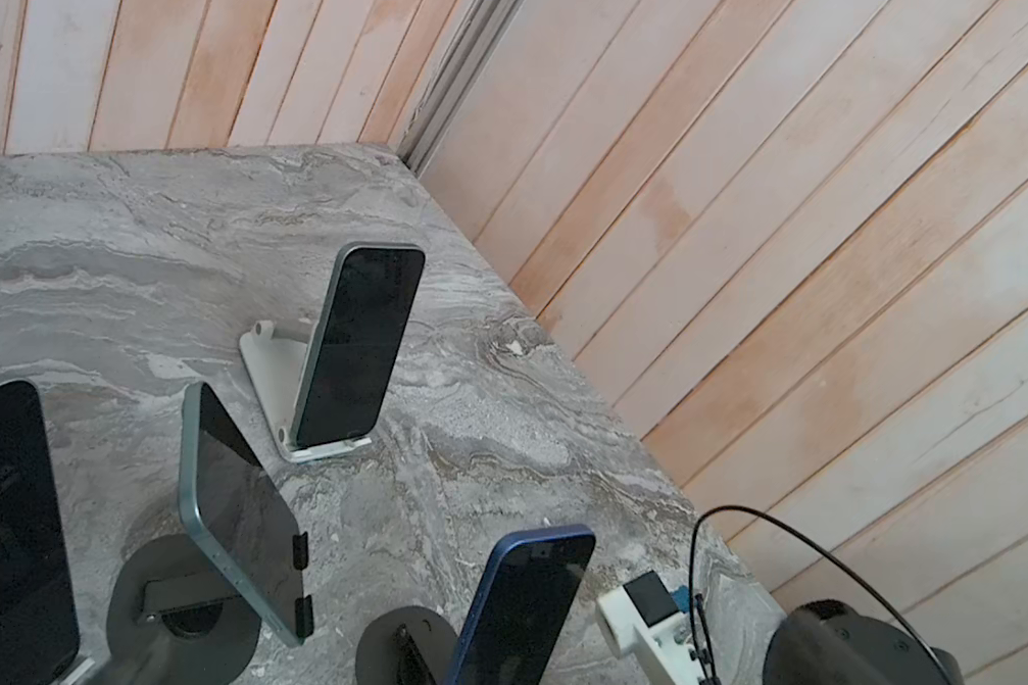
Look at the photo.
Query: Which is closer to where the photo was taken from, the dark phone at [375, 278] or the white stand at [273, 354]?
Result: The dark phone
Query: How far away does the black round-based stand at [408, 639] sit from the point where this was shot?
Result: 44.4 centimeters
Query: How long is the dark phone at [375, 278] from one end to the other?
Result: 14.6 centimeters
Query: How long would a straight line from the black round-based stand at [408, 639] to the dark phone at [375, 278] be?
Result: 22.0 centimeters
